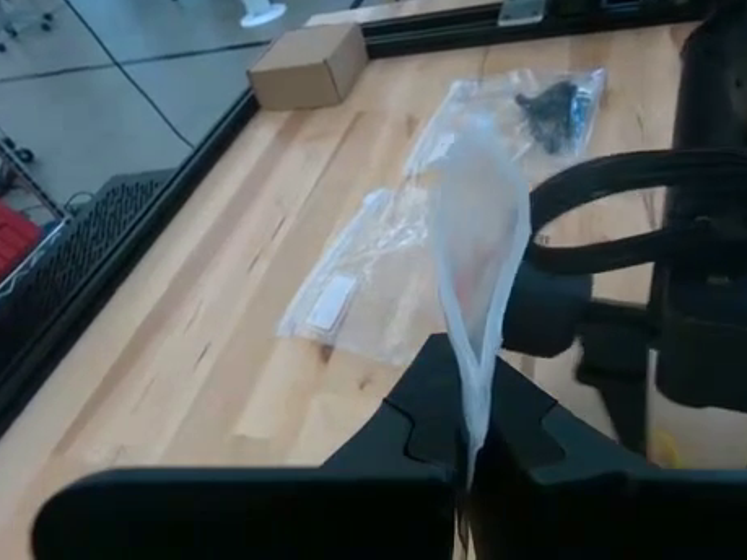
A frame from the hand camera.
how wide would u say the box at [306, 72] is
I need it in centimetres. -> Around 13.8 cm
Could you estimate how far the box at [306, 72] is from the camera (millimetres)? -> Around 576 mm
